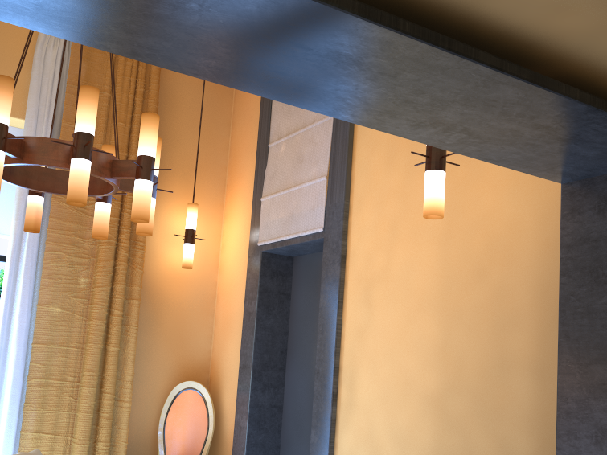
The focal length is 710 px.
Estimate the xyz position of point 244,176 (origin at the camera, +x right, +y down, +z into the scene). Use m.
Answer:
(-0.49, -0.42, 5.92)

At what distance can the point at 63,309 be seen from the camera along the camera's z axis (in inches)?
204

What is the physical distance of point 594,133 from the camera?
229 centimetres

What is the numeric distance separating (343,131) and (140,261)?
6.39ft

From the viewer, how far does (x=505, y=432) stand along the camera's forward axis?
10.4ft

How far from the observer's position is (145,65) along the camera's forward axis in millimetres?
5747

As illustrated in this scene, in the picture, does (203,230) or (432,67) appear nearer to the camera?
(432,67)

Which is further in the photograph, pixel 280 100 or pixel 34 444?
pixel 34 444

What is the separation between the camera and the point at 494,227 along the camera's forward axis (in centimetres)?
344

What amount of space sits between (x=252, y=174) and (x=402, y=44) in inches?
161

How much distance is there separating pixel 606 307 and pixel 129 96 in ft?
13.5

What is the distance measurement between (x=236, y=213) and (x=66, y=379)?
6.17ft

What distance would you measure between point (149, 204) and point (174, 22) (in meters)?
1.78

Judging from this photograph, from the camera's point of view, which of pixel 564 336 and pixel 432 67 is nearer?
pixel 432 67

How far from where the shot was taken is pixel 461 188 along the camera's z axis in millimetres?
3687

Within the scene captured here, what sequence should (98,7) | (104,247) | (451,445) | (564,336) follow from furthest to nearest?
1. (104,247)
2. (451,445)
3. (564,336)
4. (98,7)

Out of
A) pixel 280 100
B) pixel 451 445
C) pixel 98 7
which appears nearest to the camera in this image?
pixel 98 7

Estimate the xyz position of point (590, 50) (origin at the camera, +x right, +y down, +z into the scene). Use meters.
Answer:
(0.76, -0.47, 1.94)

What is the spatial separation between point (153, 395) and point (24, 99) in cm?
248

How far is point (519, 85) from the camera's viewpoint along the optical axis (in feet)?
6.46

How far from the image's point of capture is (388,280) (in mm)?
4072

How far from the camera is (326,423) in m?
4.29

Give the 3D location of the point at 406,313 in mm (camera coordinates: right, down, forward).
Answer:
(564, 470, 3890)
